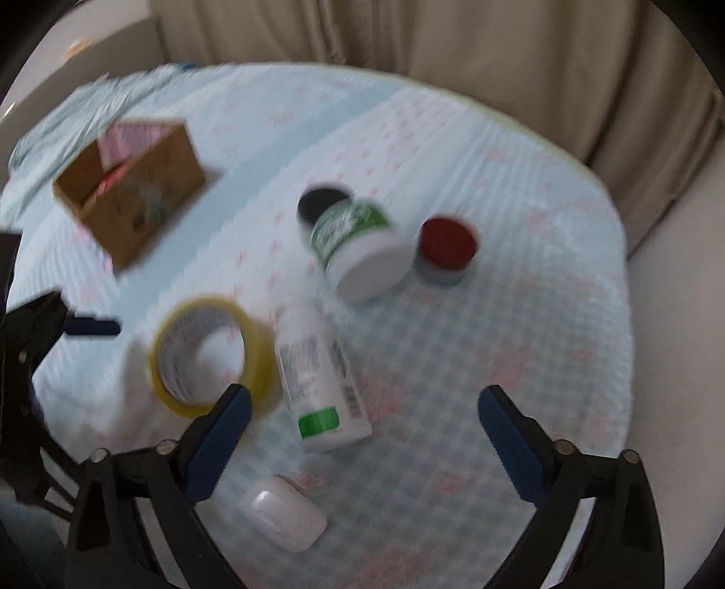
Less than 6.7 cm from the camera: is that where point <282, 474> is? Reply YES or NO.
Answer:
NO
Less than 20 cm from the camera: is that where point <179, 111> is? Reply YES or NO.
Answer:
NO
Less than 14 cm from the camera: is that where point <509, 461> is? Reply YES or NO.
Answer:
YES
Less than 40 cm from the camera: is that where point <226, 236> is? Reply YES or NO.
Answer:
YES
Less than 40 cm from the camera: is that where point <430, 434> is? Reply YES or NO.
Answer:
YES
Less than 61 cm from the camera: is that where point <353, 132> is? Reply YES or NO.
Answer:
YES
